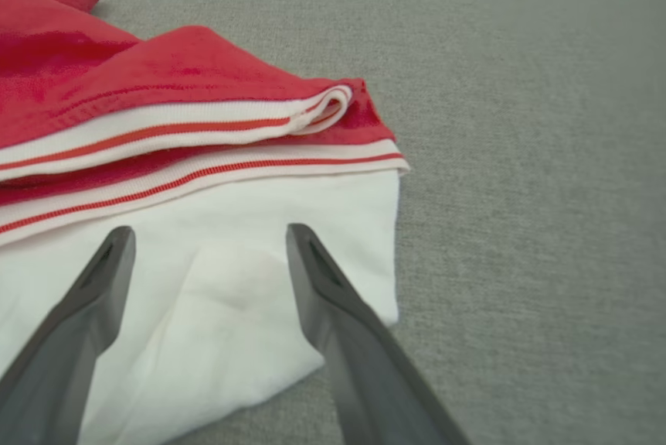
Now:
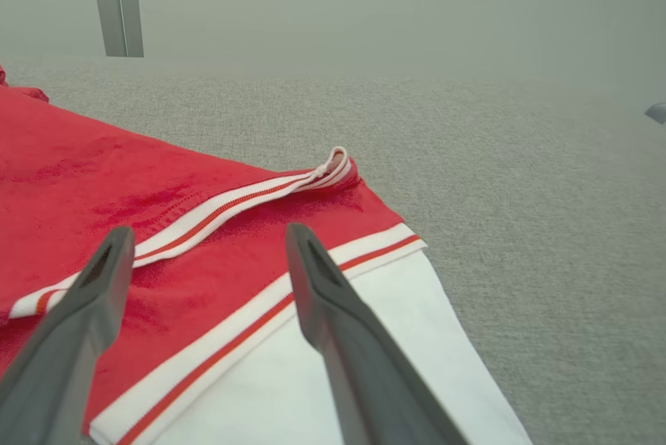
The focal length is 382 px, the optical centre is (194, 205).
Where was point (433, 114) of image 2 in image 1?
[584, 16]
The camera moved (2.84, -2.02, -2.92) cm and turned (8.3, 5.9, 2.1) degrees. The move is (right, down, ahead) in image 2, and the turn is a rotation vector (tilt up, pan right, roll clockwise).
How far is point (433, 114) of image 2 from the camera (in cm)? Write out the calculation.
Match in image 1: (584, 16)
Lens distortion: too large to triangulate
Estimated depth ≈ 29.2 cm
